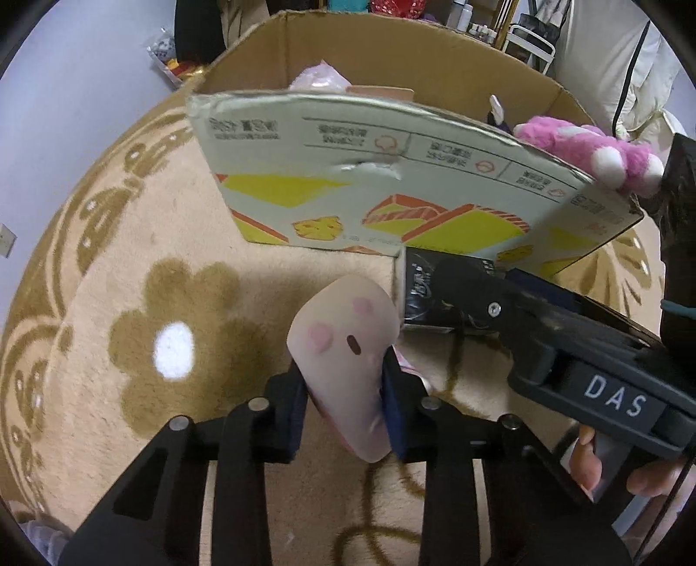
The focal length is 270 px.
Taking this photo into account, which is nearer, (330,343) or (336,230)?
(330,343)

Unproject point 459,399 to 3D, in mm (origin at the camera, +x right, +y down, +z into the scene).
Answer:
(70, 70, 142)

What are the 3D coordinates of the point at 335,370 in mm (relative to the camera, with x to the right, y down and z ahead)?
(-3, 32, 97)

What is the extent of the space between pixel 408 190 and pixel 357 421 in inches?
3.80

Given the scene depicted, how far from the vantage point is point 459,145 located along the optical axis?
77 mm

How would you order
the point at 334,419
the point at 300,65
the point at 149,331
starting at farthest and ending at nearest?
1. the point at 300,65
2. the point at 149,331
3. the point at 334,419

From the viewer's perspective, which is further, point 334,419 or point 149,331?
point 149,331

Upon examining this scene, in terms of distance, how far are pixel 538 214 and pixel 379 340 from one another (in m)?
0.10

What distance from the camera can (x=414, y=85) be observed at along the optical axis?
0.560 feet

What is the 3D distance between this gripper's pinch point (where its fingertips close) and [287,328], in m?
0.04

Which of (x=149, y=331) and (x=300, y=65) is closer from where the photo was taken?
(x=149, y=331)

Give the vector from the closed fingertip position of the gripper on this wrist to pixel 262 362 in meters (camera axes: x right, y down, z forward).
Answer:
(-0.045, 0.008, 0.009)

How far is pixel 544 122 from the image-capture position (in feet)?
0.37

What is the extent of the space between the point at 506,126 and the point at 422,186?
0.340 ft

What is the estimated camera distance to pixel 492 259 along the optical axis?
0.518 ft

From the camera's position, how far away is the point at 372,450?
0.329 ft

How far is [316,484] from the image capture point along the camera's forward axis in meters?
0.12

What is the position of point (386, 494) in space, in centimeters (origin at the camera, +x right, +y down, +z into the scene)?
(2.4, 11.9, 11.6)

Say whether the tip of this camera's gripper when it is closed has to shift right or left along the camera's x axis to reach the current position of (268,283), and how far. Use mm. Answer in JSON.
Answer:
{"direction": "left", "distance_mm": 45}

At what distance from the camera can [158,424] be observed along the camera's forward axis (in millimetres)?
113

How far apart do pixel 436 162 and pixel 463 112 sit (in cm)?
16.4

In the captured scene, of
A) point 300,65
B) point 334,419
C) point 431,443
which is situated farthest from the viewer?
point 300,65

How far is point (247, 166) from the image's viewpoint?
96mm

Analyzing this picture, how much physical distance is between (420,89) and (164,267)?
239 mm

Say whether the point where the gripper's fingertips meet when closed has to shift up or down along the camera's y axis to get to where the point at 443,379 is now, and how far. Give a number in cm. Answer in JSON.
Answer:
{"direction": "down", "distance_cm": 2.2}

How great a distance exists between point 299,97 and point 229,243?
0.399ft

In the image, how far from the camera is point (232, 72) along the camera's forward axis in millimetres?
88
